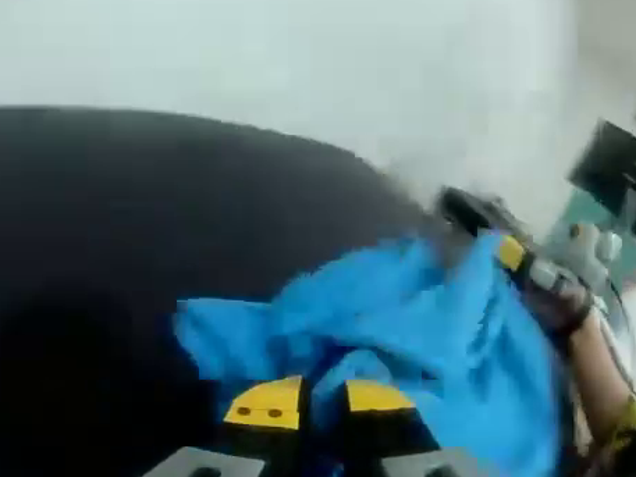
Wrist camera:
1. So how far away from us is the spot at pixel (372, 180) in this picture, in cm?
Around 53.9 centimetres.
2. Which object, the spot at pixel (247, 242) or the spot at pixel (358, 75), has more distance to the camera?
The spot at pixel (358, 75).
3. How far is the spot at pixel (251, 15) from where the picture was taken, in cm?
Around 34.1 centimetres.
